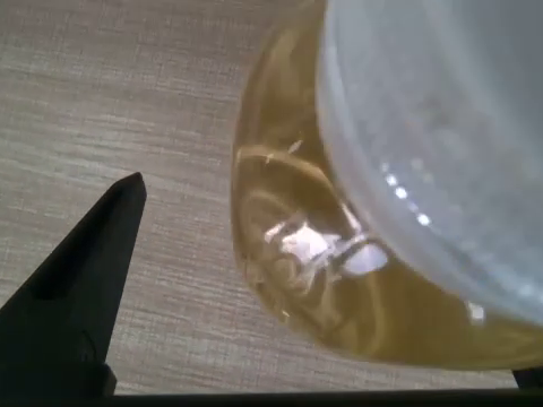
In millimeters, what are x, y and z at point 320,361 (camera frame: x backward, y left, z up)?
(-177, -23, -76)

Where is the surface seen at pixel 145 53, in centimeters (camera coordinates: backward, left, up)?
(-20.5, 7.1, 8.5)

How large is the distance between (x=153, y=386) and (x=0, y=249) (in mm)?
105

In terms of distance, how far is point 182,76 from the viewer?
0.20 meters

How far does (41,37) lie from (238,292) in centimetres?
18.4

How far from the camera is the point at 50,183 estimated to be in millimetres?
191

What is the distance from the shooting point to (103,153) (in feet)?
0.64

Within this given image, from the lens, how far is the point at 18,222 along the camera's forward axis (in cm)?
18.7

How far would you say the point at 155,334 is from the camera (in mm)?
178

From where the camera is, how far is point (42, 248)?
184 millimetres

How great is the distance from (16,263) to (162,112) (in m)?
0.11

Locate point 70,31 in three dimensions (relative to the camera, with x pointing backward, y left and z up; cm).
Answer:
(-20.8, 11.6, 10.0)

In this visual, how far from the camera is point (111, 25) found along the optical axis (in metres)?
0.21

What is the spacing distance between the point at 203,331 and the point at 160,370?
0.03 metres

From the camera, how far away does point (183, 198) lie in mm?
190

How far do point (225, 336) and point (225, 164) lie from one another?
87mm

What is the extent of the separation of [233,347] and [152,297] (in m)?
0.05

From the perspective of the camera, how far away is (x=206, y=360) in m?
0.18
